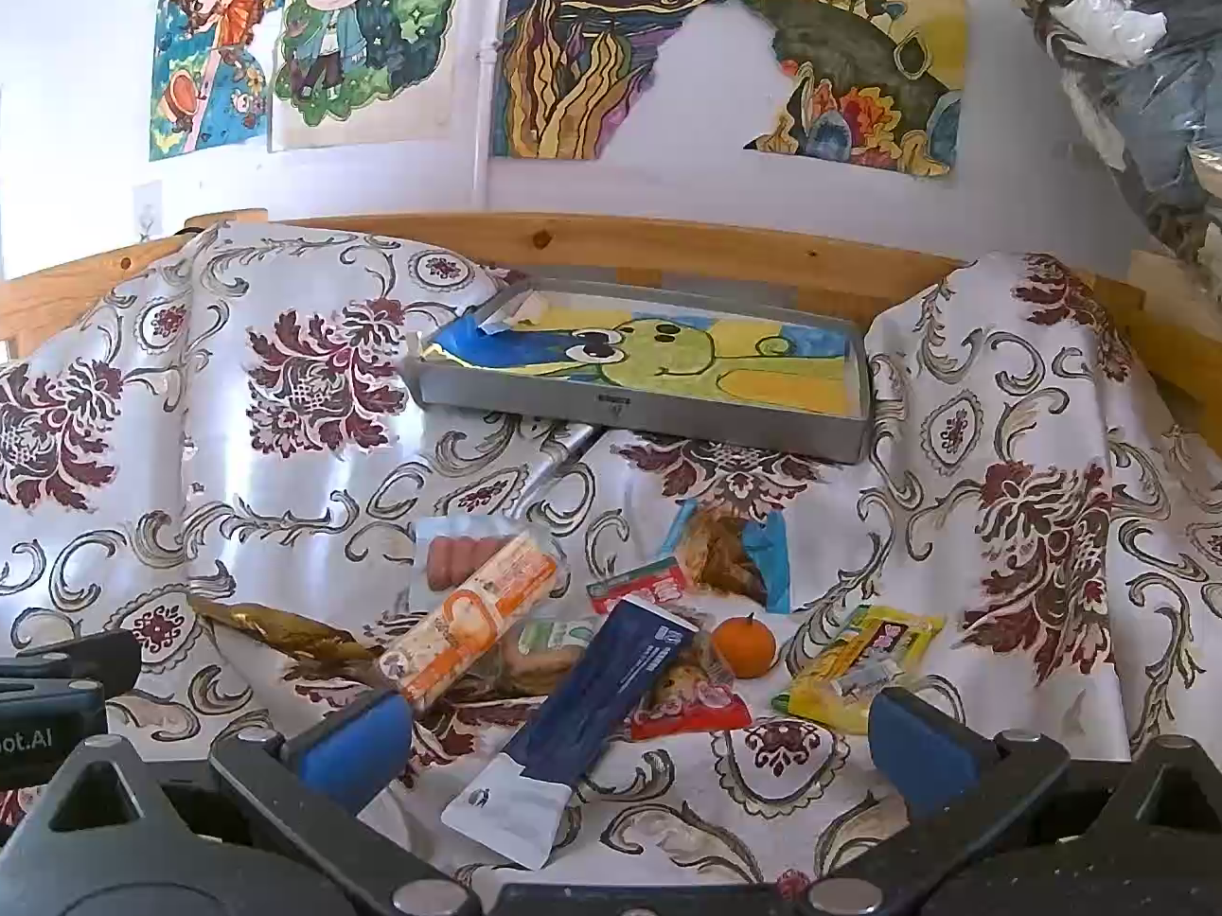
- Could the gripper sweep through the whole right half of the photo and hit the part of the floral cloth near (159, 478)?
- no
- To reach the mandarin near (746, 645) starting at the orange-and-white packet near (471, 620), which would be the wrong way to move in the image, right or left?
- left
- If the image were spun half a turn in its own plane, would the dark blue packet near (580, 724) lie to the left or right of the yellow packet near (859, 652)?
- right
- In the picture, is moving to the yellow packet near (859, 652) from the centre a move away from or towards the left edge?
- away from
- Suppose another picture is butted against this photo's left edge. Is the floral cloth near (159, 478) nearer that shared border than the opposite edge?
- yes
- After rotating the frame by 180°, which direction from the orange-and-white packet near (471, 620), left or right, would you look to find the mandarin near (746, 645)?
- left
